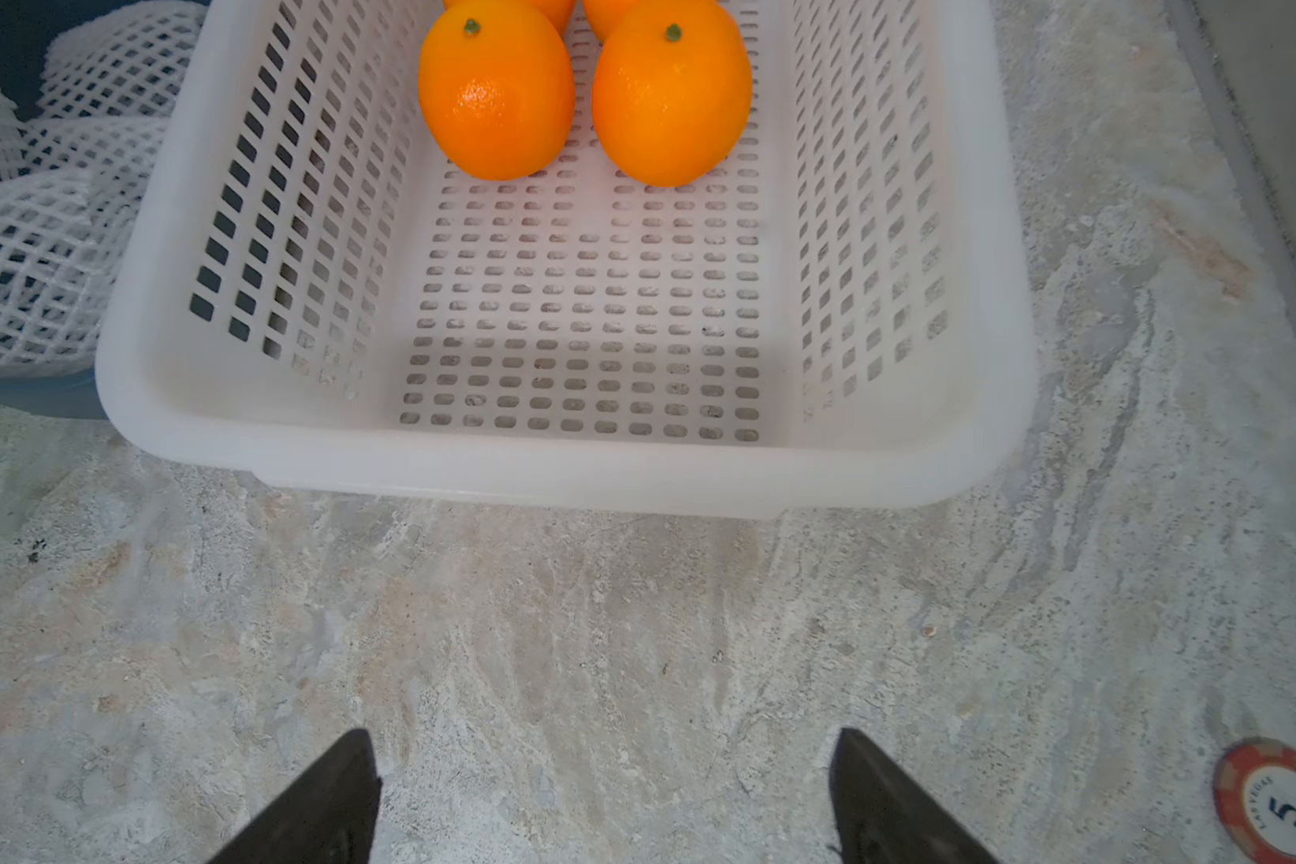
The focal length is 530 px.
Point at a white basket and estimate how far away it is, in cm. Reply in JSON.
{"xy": [757, 340], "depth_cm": 25.3}
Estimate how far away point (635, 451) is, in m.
0.144
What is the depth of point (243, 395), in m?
0.192
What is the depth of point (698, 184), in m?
0.279
